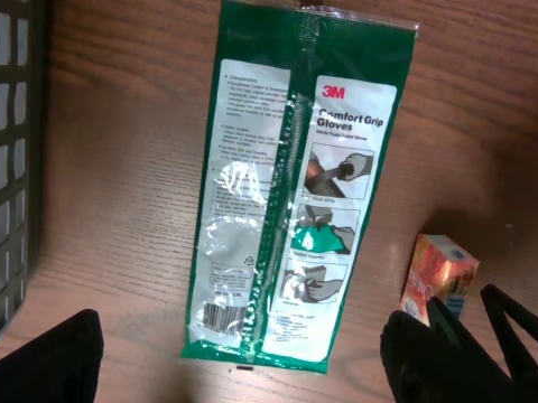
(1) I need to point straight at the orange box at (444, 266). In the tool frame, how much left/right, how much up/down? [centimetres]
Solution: Move 14.8 cm to the right and 8.5 cm down.
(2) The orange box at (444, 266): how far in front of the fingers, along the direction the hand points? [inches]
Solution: 5.6 in along the approach axis.
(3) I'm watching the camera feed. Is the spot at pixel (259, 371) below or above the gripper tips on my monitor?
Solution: In the picture, the spot at pixel (259, 371) is below the gripper tips.
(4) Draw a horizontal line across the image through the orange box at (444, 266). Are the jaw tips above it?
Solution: No.
